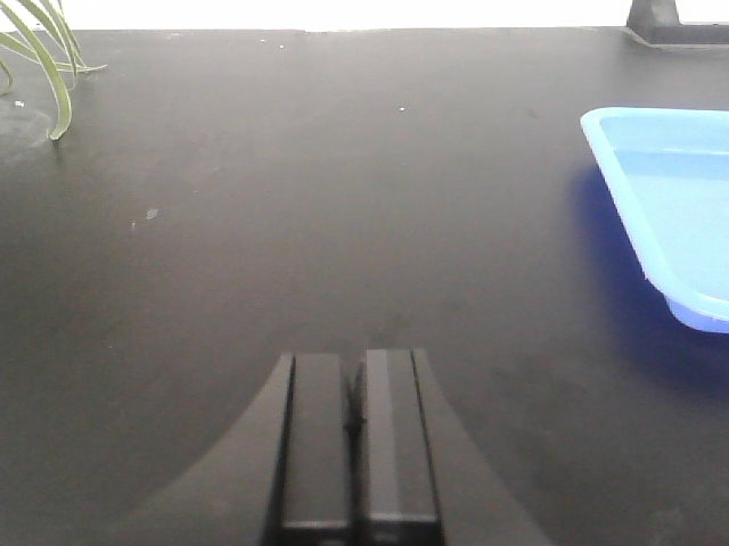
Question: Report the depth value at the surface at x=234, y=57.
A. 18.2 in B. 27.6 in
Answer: B.

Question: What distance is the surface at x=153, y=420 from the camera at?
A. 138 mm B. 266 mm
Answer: B.

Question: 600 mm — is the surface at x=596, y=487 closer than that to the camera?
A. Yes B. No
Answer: A.

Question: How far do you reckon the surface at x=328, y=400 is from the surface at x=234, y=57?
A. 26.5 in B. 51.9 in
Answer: A.

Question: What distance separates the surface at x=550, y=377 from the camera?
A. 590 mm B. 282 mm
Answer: B.

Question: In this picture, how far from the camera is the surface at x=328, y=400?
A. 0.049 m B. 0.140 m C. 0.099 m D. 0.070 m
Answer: C.

